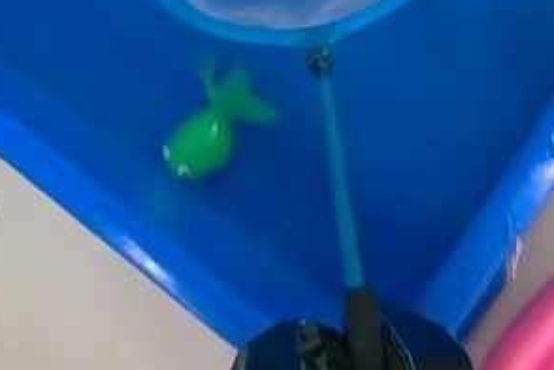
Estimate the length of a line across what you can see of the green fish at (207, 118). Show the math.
Physical size ≈ 3.3 cm
Opposite edges: (164, 158), (248, 83)
Apparent size = √((248 − 164)² + (158 − 83)²) = 113 px
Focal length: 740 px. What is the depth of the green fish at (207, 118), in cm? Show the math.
Distance = focal length × physical size ÷ apparent size = 740 × 3.3 ÷ 113 = 21.6 cm
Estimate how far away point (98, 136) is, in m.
0.226
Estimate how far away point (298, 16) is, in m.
0.168
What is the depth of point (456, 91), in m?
0.203
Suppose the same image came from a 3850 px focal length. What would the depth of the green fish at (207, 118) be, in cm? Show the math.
Distance = focal length × physical size ÷ apparent size = 3850 × 3.3 ÷ 113 = 112.4 cm
